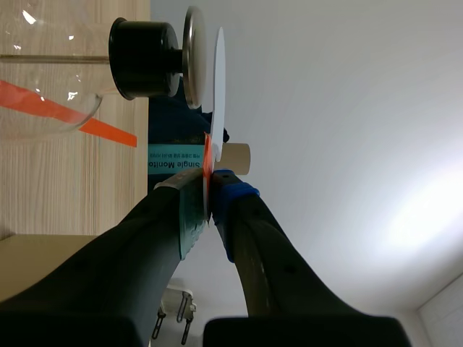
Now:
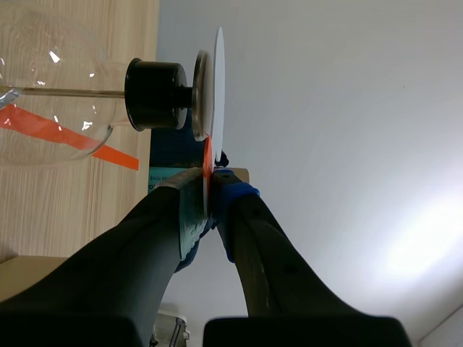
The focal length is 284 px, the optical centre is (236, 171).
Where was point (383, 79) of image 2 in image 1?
[388, 47]
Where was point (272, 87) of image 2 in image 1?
[272, 58]
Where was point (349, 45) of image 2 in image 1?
[352, 11]
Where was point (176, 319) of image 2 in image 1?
[183, 292]
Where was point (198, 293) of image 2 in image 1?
[203, 267]
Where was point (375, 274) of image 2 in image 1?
[376, 245]
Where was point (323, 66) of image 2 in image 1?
[324, 35]
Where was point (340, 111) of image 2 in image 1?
[342, 82]
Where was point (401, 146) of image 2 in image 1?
[405, 117]
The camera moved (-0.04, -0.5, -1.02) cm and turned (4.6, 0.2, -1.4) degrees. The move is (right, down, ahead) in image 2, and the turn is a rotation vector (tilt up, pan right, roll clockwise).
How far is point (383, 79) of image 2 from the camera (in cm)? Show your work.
Match in image 1: (388, 47)
Lens distortion: small
Corrected for the turn = (388, 47) rotated by (-4.6, -0.2, 1.4) degrees = (385, 77)
Shift in x = 385 - 383 = 2 px, too small to triangulate
Estimated depth ~ 95.0 cm
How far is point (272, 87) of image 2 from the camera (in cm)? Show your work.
Match in image 1: (272, 58)
Lens distortion: small
Corrected for the turn = (272, 58) rotated by (-4.6, -0.2, 1.4) degrees = (272, 85)
Shift in y = 85 - 87 = -2 px, too small to triangulate
Estimated depth ~ 97.1 cm
